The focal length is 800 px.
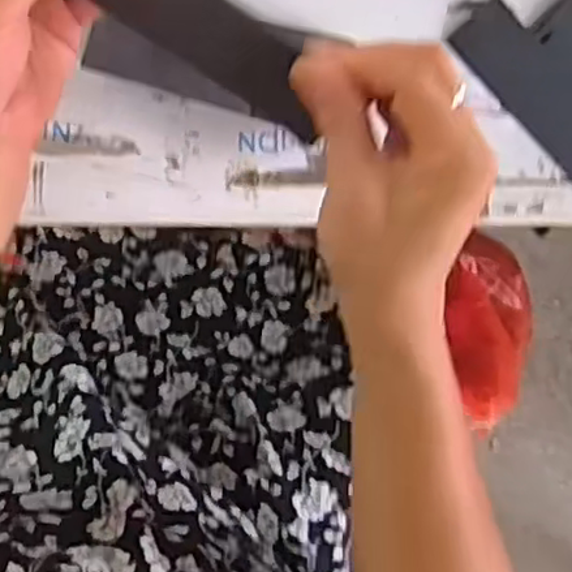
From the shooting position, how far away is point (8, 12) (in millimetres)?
309

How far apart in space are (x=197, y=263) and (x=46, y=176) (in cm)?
29.1

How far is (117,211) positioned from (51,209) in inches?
1.56

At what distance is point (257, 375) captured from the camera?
27.38 inches

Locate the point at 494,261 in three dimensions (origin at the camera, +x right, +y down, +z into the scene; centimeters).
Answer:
(31.6, -4.3, 129.5)

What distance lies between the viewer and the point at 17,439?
489 mm

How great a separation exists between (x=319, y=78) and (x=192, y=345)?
0.44 meters

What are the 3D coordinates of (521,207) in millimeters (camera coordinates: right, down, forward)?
(149, -52, 536)

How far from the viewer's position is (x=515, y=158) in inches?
20.95

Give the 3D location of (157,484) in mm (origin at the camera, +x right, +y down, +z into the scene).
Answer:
(-75, 112, 469)

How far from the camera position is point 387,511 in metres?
0.39

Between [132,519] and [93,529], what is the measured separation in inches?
0.98

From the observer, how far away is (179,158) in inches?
18.80

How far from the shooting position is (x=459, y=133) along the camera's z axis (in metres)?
0.32

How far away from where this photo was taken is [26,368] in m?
0.54

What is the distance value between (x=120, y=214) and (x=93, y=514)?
16.9 centimetres

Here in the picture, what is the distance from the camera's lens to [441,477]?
0.37m
